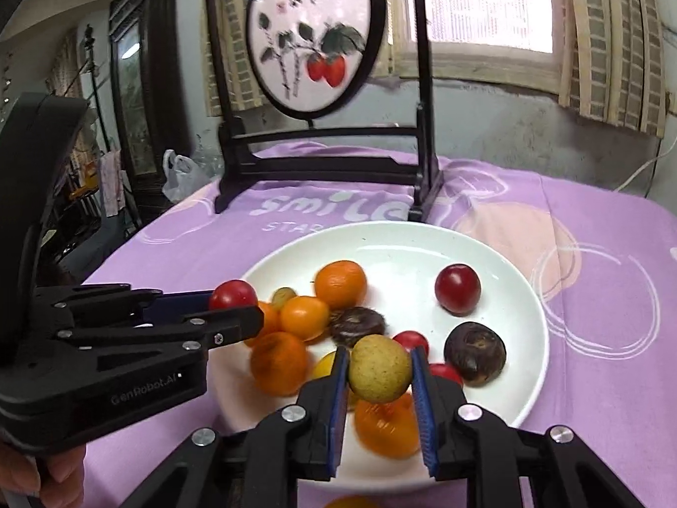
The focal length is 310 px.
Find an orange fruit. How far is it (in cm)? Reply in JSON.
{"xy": [340, 282], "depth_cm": 23.4}
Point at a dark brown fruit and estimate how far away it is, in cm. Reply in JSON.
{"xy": [475, 351], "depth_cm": 18.8}
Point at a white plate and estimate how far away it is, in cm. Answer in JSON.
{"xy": [401, 257], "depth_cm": 29.9}
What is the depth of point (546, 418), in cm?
16.8
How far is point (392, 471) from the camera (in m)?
0.142
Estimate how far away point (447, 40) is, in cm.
74.9
